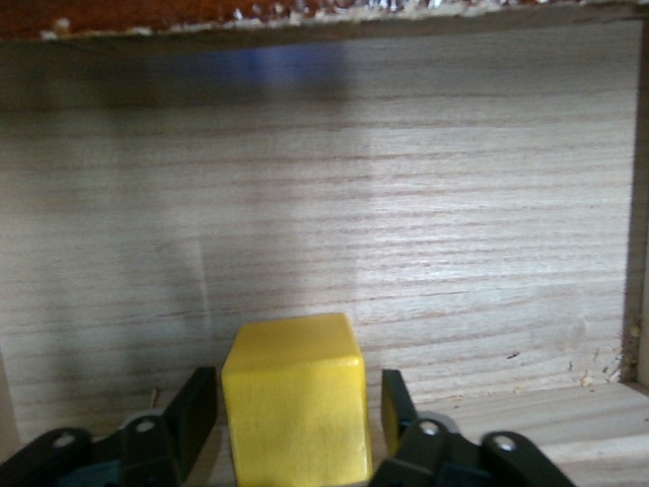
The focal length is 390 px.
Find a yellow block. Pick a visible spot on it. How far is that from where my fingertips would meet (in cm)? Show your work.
Where the fingertips would meet: pixel (301, 388), depth ≈ 16.4 cm
Yellow block: pixel (294, 372), depth ≈ 13.1 cm
Ahead = object depth - fingertip depth = 13.1 - 16.4 = -3.3 cm
Right of the fingertips ≈ 0.0 cm
Down from the fingertips ≈ -1.7 cm
Total distance = √(ahead² + right² + down²) = √((-3.3)² + 0.0² + (-1.7)²) = 3.7 cm
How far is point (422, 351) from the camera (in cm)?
18.8
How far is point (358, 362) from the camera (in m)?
0.13
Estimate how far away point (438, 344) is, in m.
0.19
